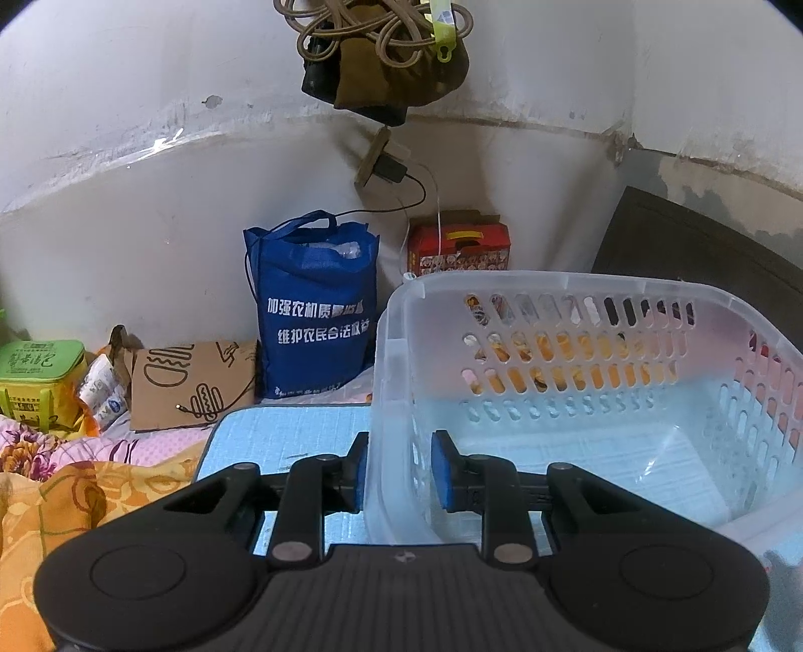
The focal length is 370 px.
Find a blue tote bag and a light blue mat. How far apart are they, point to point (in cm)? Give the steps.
Blue tote bag: at (314, 306), depth: about 68.3 cm
Light blue mat: at (281, 432), depth: about 28.8 cm
Difference across the image: about 17.3 cm
Depth difference = 68.3 - 28.8 = 39.5 cm
Straight-line distance = sqrt(difference across the image^2 + depth difference^2) = sqrt(17.3^2 + 39.5^2) = 43.1 cm
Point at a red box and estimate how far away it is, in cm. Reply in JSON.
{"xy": [459, 249], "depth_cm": 85.7}
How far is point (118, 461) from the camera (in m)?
0.51
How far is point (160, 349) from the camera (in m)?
0.74
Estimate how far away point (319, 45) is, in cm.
40.0
